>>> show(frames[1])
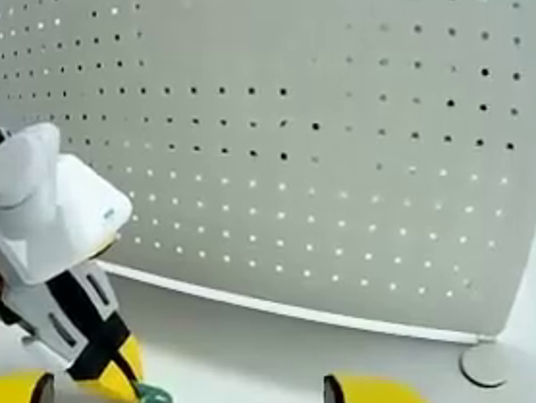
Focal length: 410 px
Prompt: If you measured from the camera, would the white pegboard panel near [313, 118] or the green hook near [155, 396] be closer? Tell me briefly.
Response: Pretty sure it's the green hook.

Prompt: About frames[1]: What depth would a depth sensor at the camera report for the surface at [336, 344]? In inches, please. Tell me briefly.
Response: It's about 13.6 inches away.

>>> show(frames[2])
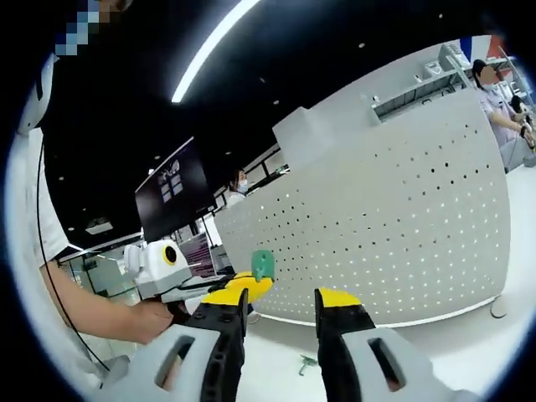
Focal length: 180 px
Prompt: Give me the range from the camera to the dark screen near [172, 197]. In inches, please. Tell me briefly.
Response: The camera is 29.5 inches from the dark screen near [172, 197].

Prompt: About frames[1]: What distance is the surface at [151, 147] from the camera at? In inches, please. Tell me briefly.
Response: 14.4 inches or so.

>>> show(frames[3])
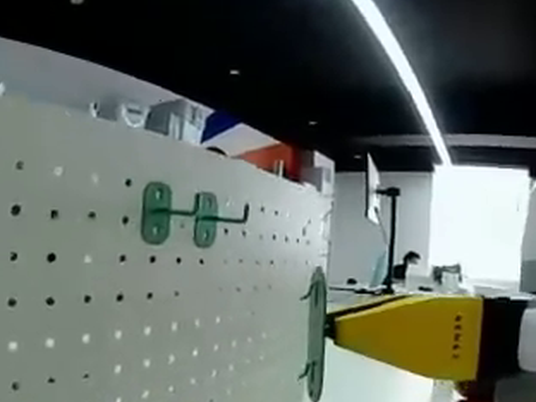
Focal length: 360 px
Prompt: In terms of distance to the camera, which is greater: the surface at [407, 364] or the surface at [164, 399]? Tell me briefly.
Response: Probably the surface at [164, 399].

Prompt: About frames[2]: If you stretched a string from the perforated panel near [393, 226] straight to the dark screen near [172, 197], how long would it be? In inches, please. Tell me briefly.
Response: Around 33.9 inches.

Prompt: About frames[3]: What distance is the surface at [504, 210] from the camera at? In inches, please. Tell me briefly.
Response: Close to 186.8 inches.

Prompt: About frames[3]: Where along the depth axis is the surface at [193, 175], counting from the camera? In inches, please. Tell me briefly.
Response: It's 11.1 inches away.

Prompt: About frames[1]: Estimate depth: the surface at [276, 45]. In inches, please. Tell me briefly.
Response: Somewhere near 11.7 inches.

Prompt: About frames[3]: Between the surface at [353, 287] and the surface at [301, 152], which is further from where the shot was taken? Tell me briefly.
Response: the surface at [301, 152]

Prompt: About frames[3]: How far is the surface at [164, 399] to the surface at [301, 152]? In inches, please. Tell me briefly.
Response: About 201.7 inches apart.

